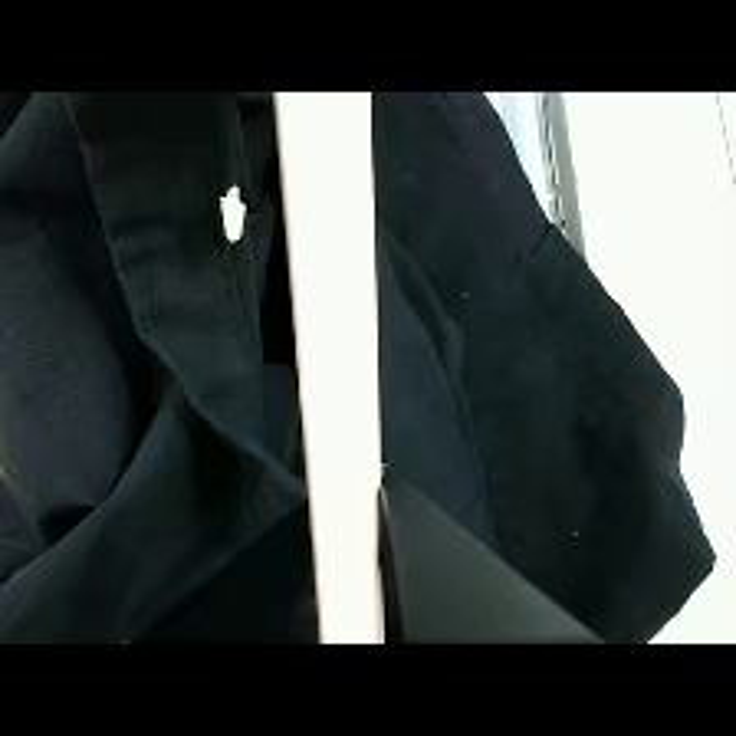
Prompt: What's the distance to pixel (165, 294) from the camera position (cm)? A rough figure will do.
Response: 25cm

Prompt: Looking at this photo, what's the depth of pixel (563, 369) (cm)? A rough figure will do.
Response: 31cm

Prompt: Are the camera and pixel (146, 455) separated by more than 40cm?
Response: no

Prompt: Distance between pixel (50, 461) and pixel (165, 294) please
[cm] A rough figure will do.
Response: 6cm

